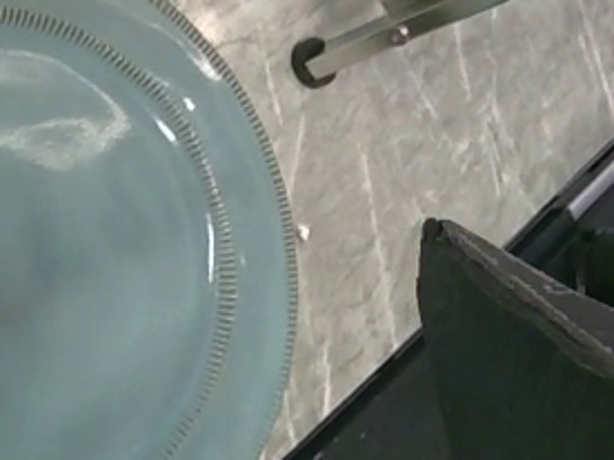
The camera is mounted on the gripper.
Question: Tell me by how much the spot at pixel 241,34 is farther from the camera than the teal plate at 5,236. [millimetres]
Answer: about 105 mm

Question: Tell me by how much the spot at pixel 332,278 is farther from the camera than the spot at pixel 232,456. [millimetres]
Answer: about 89 mm

Question: Tell me by how much the spot at pixel 408,272 is farther from the camera than the spot at pixel 56,294. [millimetres]
Answer: about 145 mm

Question: I need the actual distance from the teal plate at 5,236 to the spot at pixel 408,272, not the on-screen one. [millimetres]
Answer: about 215 mm

Question: What is the depth value of the spot at pixel 481,216 (millimetres)?
Answer: about 479 mm

Question: how far away is the spot at pixel 392,121 from the camera in this shot
[millimetres]
Answer: about 442 mm

Question: What is the Euclidean distance between the spot at pixel 392,121 and the spot at pixel 56,294 (millimetres)?
Answer: about 213 mm

